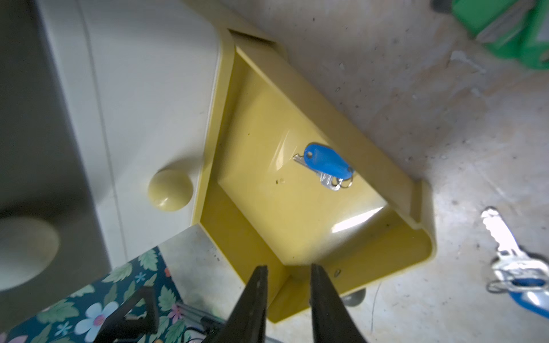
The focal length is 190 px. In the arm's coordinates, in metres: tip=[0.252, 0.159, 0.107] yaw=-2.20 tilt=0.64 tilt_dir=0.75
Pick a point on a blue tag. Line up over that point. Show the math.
Blue tag: pixel (325, 166)
Going straight down, the gripper lands at: (351, 193)
Offset right in the image: about -0.023 m
Offset up in the image: about 0.023 m
Image right, in the arm's axes = (cos(yaw), sin(yaw)) = (cos(-2.20), sin(-2.20)) = (-0.589, -0.808)
Image up, in the arm's axes = (-sin(yaw), cos(yaw)) = (0.808, -0.589)
Move = offset right * image right + offset up * image up = -0.023 * (-0.589, -0.808) + 0.023 * (0.808, -0.589) = (0.032, 0.005) m
Target = tip + move = (0.252, 0.159) + (0.032, 0.005) = (0.284, 0.164) m
Distance to move = sqrt(0.032^2 + 0.005^2) = 0.032 m
Lined up already (within 0.02 m)? 0.032 >= 0.02, so no
